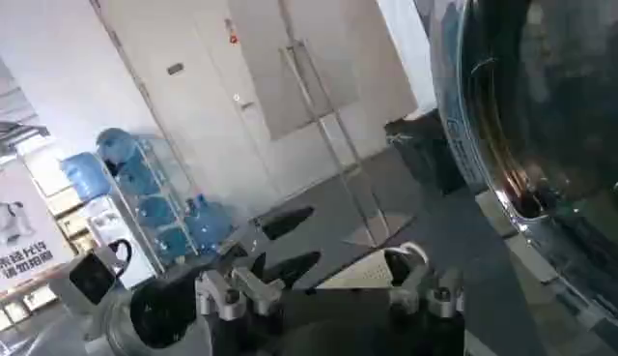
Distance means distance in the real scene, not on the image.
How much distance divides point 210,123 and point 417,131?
2039 mm

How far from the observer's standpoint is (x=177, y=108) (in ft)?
9.77

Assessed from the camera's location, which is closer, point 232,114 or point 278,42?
point 278,42

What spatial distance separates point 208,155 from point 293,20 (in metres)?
1.99

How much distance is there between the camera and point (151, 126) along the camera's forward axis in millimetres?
2937

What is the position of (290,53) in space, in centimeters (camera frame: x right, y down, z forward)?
(-10.1, -57.6, 141.3)

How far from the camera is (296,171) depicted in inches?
129.76

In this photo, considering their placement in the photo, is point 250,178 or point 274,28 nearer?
point 274,28

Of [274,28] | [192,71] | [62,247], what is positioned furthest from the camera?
[192,71]

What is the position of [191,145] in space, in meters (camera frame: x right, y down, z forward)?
(-1.157, -0.368, 3.047)

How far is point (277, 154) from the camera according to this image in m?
3.24

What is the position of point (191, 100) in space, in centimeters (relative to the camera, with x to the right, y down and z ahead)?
(-114.0, -78.9, 299.8)

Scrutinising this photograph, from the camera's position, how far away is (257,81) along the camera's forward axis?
4.481ft

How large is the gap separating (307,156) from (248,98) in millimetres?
814

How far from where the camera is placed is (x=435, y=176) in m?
1.90

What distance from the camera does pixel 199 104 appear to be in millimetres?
3018

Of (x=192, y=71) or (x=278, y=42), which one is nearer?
(x=278, y=42)

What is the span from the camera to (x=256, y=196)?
323.2cm

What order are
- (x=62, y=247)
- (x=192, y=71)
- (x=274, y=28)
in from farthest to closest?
(x=192, y=71) → (x=274, y=28) → (x=62, y=247)

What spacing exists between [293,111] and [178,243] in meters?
2.06

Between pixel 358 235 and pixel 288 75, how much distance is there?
0.96 m

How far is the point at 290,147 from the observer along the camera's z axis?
10.687 feet

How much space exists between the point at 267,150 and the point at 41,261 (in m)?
2.41
